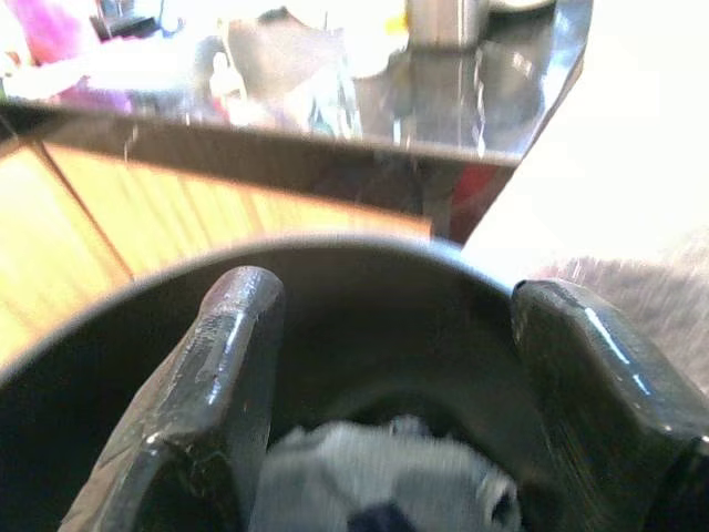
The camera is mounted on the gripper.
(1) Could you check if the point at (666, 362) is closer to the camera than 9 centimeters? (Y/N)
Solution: Y
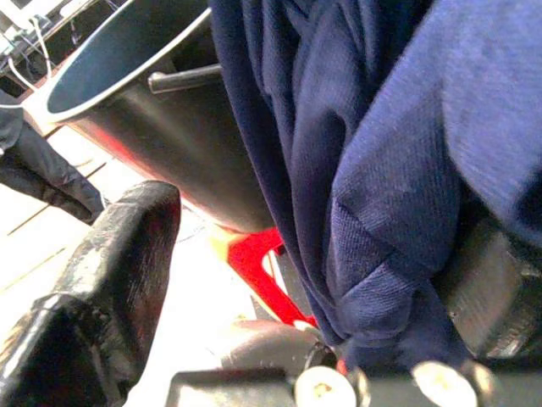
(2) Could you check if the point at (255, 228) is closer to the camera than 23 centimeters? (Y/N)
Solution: N
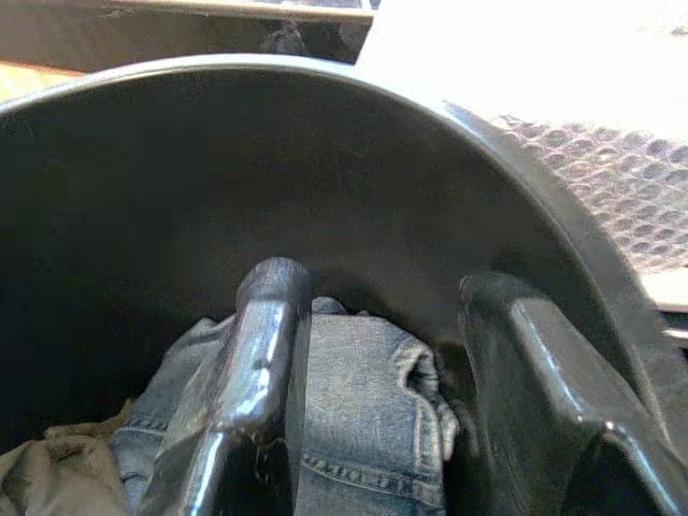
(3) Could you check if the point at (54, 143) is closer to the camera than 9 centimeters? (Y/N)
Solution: N
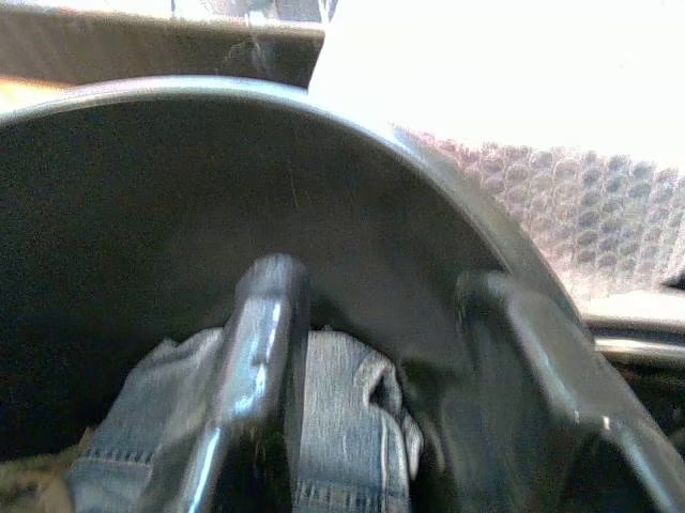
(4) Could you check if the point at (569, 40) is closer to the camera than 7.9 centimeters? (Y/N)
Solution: N
